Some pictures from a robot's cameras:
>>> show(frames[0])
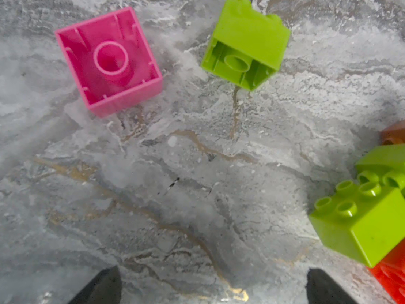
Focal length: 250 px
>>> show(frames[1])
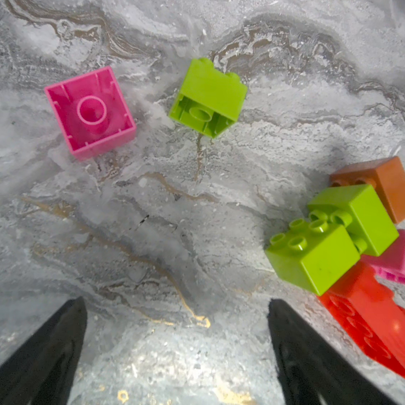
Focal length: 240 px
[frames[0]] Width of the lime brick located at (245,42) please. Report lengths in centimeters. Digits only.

3.1

